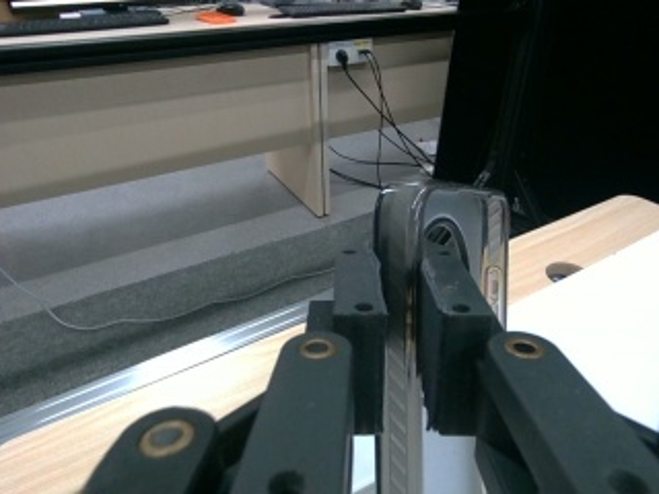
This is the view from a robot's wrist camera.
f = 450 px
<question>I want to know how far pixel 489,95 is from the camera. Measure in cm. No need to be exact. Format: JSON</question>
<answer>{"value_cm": 138}</answer>
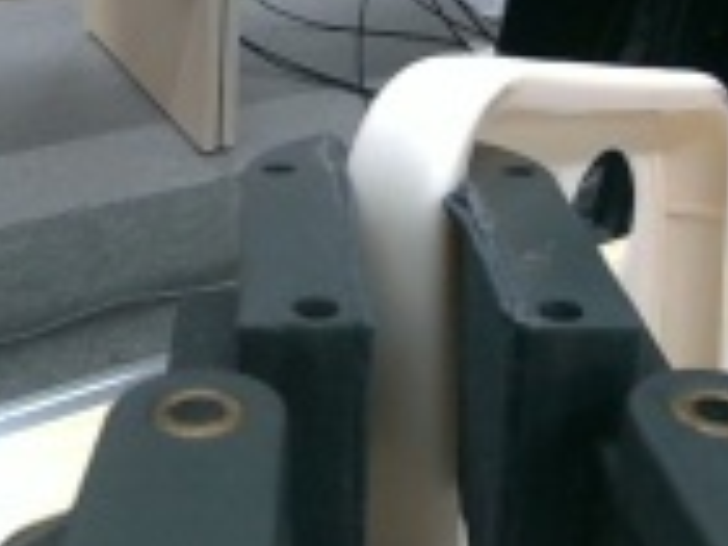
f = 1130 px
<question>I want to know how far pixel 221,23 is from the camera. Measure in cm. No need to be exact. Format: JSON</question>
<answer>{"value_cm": 173}</answer>
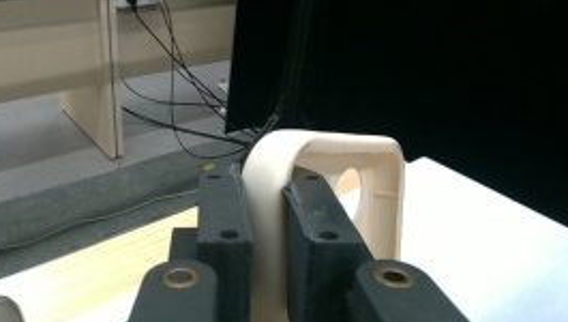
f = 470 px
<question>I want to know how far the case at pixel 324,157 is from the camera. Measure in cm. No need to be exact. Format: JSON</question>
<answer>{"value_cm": 12}</answer>
